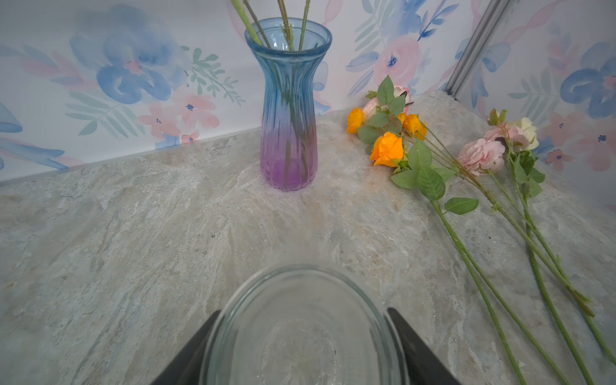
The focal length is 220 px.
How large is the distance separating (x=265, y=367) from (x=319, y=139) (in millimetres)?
449

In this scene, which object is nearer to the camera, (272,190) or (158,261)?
(158,261)

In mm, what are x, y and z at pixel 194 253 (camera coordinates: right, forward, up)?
(-162, 324, -79)

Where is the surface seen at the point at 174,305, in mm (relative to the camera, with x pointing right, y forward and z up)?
(-168, 282, -132)

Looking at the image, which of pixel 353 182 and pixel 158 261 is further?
pixel 353 182

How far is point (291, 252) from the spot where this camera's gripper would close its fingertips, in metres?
0.239

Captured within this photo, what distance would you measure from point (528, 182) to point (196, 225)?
1.991ft

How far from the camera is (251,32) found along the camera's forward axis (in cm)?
22.2

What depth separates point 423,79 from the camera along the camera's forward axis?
0.628 meters

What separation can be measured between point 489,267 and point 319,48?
14.94 inches

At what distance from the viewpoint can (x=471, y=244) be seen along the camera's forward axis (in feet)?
1.151

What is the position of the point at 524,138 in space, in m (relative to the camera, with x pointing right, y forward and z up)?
(0.431, 0.420, 0.107)

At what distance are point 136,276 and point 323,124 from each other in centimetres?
44.7

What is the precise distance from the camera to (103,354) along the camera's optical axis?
25.0 centimetres

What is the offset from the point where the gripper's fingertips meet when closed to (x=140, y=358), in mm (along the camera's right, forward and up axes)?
(-187, 155, -123)

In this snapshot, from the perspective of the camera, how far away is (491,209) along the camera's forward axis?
37.9 centimetres

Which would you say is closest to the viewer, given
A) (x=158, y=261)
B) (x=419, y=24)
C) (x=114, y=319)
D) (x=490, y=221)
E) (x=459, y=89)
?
(x=114, y=319)

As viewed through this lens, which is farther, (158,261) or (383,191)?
(383,191)

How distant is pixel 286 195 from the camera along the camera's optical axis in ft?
1.291

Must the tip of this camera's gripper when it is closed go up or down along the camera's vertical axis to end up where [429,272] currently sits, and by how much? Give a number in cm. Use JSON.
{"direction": "down", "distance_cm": 5.4}

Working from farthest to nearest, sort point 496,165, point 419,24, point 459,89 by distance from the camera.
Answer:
point 459,89 → point 419,24 → point 496,165

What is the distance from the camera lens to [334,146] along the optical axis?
0.477 meters

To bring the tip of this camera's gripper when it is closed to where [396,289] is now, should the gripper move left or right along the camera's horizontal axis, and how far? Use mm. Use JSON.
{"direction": "right", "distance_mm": 133}

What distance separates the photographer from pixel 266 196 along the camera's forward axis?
0.390 m

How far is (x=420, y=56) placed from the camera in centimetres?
56.9

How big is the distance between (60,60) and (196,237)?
322 millimetres

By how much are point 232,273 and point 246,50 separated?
377 mm
